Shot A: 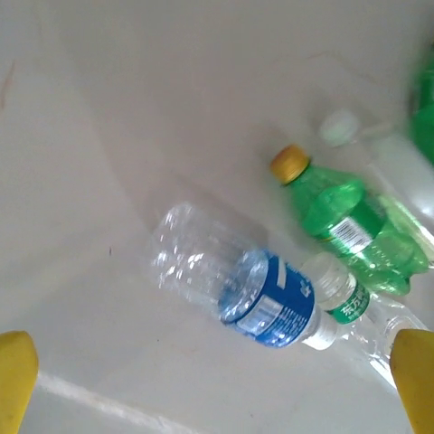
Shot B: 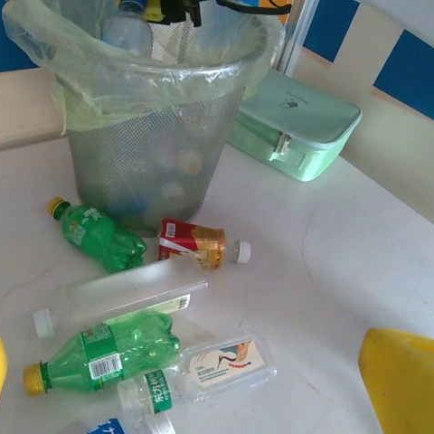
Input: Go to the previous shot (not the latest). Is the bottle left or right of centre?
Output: Right
